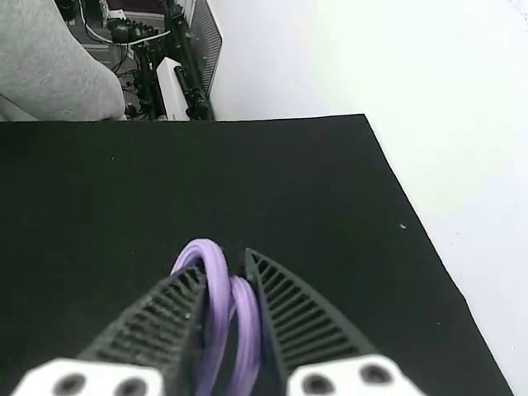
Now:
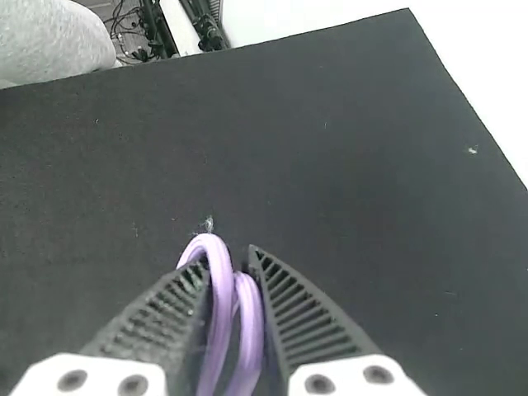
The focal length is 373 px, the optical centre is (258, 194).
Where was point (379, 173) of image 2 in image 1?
[332, 232]
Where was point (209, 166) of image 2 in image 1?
[199, 206]
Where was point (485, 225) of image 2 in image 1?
[409, 283]
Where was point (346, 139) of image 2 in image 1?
[309, 202]
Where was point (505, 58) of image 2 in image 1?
[429, 160]
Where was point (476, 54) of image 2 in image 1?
[409, 154]
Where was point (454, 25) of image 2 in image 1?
[395, 132]
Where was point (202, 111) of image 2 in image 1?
[199, 164]
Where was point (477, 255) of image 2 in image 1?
[401, 306]
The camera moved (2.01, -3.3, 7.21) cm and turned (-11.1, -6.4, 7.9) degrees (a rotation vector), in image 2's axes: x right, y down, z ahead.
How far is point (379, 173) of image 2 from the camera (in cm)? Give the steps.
In image 1: (332, 232)
Lens distortion: small
With the camera's turn undone = (332, 232) rotated by (11.1, 6.4, -7.9) degrees = (376, 146)
Parallax in y = 146 - 173 = -27 px
Pixels from centre = 146 - 194 = -48 px
Depth = (focal length × move down - pixels from centre × move ahead) / parallax = (373 × (-3.3) - (-48) × 7.21) / (-27) = (-1230.9 - (-346.08)) / (-27) = -884.82 / (-27) = 32.8 cm
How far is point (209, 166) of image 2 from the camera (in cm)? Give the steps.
In image 1: (199, 206)
Lens distortion: small
With the camera's turn undone = (199, 206) rotated by (11.1, 6.4, -7.9) degrees = (238, 139)
Parallax in x = 238 - 209 = 29 px
Pixels from centre = 238 - 258 = -20 px
Depth = (focal length × move right - pixels from centre × move ahead) / parallax = (373 × 2.01 - (-20) × 7.21) / 29 = (749.73 - (-144.2)) / 29 = 893.93 / 29 = 30.8 cm
